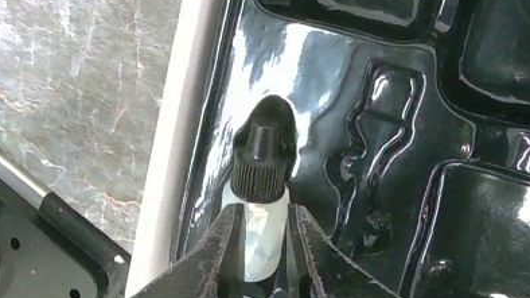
From fingertips to the black ribbed cap near x=264, y=174, what's the distance? Give it in inches. Digits only. 0.5
